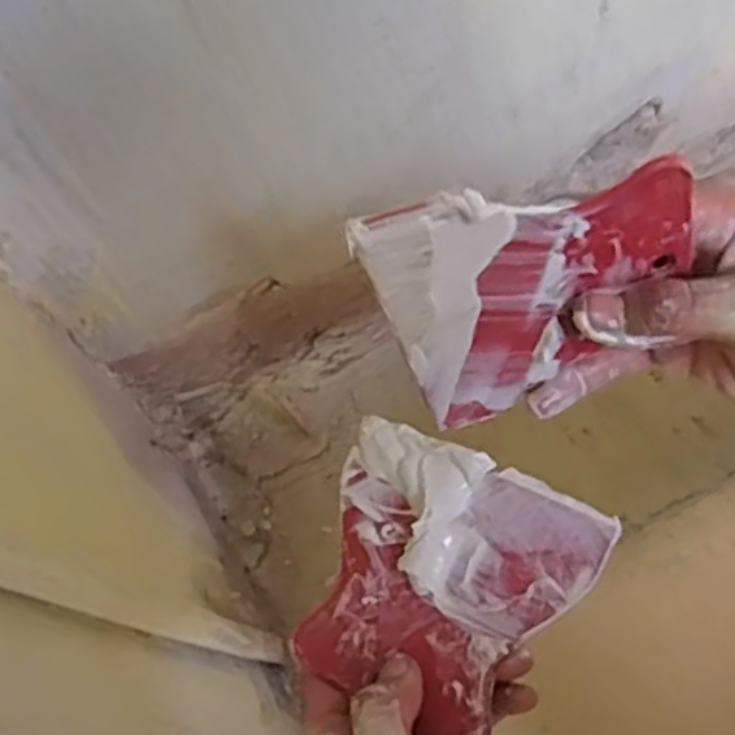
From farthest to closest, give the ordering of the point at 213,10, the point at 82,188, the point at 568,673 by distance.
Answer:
the point at 568,673 > the point at 82,188 > the point at 213,10

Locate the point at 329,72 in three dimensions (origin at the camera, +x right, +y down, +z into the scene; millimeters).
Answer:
(-15, -130, 410)

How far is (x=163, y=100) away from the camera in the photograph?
1.255 feet

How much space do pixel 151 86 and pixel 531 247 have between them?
6.85 inches

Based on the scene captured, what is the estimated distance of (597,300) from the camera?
0.312 metres

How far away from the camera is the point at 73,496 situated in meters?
0.390

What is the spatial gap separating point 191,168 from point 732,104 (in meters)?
0.418

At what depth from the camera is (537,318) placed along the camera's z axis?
1.070 ft

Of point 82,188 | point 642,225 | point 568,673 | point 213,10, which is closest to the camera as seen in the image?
point 642,225

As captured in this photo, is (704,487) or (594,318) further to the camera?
(704,487)

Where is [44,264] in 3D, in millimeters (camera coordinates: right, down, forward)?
(-148, -46, 435)

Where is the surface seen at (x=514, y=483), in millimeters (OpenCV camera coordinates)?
(63, 50, 370)

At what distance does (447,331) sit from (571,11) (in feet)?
0.728

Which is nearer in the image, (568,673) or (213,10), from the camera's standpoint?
(213,10)

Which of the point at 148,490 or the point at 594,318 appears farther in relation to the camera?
the point at 148,490

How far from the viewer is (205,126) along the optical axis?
40.3 cm

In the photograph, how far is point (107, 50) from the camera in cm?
34.8

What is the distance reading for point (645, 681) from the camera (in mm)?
599

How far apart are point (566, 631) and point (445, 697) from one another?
285 millimetres

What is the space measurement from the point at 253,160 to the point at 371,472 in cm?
15.8

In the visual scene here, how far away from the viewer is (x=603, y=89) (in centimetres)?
52.6

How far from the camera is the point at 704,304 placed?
11.57 inches

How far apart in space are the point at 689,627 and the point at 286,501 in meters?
0.306
